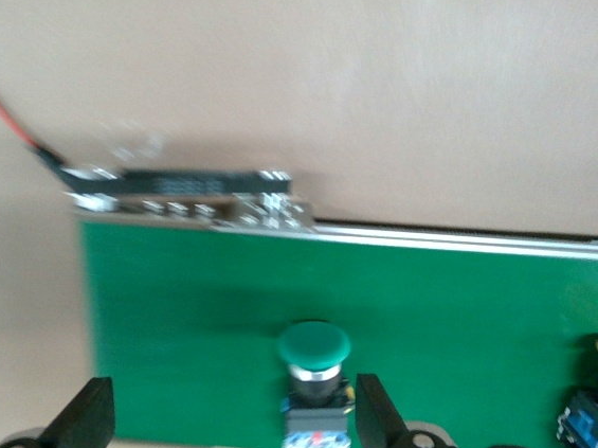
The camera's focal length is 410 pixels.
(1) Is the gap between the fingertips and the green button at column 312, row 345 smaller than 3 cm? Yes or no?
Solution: No.
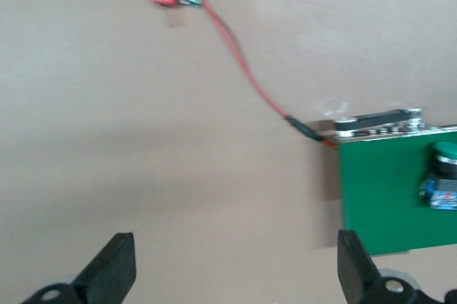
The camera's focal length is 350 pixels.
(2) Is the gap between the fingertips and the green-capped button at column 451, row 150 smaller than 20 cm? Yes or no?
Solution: No.
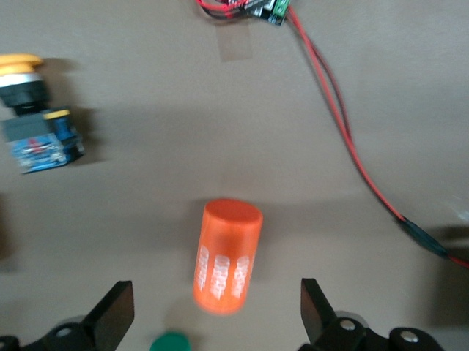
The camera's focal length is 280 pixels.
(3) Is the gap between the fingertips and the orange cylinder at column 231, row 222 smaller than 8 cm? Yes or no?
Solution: Yes.
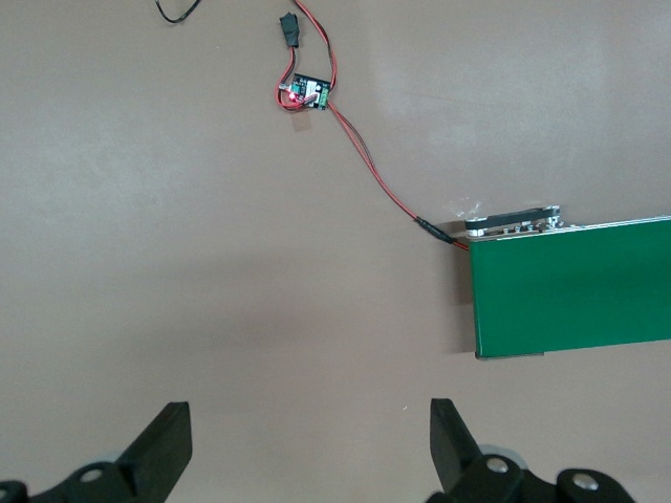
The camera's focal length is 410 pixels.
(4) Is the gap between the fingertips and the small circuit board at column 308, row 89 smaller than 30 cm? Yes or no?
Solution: No.
